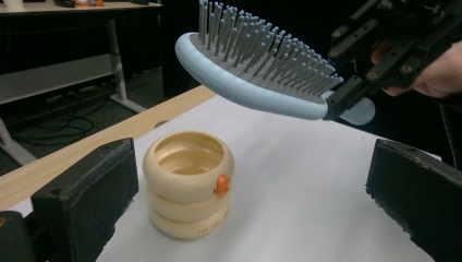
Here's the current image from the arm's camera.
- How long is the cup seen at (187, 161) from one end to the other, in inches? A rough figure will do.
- 5 inches.
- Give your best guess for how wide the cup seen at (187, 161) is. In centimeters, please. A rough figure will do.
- 9 centimeters.
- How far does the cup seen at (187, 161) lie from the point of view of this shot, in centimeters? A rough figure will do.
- 31 centimeters.
